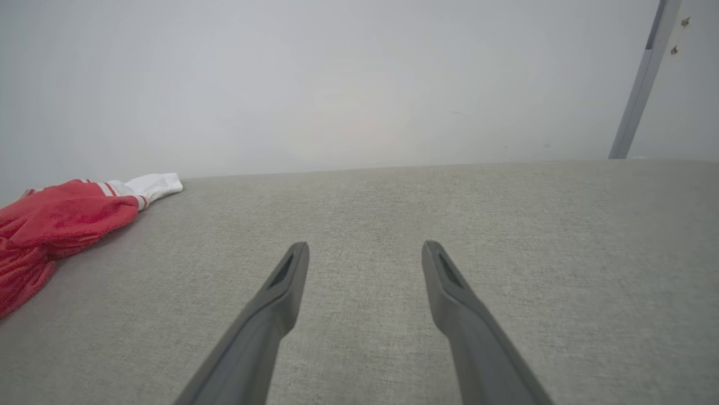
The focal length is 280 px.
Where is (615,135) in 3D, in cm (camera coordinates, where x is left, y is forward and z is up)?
(-42.2, 44.4, 10.9)

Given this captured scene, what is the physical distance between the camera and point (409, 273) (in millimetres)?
196

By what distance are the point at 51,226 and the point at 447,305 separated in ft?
1.226

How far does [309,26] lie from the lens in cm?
42.5

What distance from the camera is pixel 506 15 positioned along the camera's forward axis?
377 mm

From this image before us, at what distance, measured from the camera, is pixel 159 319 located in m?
0.199

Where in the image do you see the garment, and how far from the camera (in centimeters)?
(57, 219), 26.4 centimeters

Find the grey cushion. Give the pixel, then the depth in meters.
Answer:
(505, 225), 0.225 meters

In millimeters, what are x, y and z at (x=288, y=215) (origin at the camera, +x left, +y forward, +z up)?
(72, 284, -14)

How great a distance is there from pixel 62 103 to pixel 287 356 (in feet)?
2.566

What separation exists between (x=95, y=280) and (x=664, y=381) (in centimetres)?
41.5

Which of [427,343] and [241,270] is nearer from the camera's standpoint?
[427,343]

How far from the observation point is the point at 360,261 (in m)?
0.213

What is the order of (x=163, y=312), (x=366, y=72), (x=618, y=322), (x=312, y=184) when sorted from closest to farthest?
1. (x=618, y=322)
2. (x=163, y=312)
3. (x=312, y=184)
4. (x=366, y=72)

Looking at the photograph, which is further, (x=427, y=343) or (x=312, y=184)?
(x=312, y=184)

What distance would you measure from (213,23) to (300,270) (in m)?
0.512

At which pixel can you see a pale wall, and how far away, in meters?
[359,84], 0.463 meters

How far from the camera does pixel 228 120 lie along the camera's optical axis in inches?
21.00

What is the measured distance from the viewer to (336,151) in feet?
1.765

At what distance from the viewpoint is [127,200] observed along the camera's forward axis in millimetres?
322

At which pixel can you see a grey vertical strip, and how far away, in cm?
(640, 84), 41.2 cm
